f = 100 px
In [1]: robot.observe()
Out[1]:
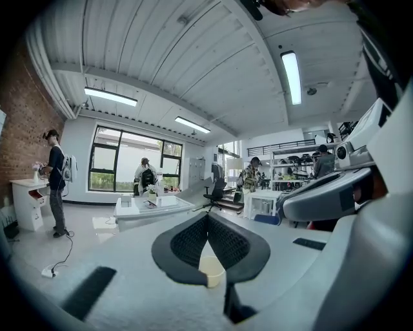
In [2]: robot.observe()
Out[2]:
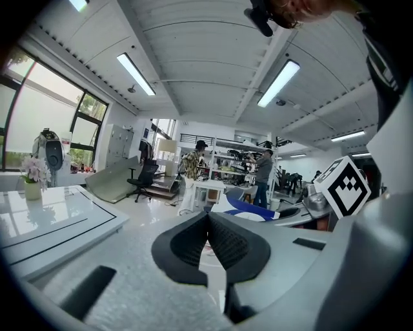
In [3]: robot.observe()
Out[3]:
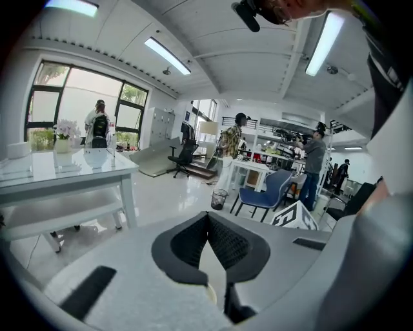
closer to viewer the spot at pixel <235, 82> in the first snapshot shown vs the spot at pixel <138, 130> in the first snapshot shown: the spot at pixel <235, 82> in the first snapshot shown
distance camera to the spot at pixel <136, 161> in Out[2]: 3.12 meters
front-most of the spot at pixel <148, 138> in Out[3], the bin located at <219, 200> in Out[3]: the bin located at <219, 200> in Out[3]
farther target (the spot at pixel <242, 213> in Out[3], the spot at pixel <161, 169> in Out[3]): the spot at pixel <161, 169> in Out[3]
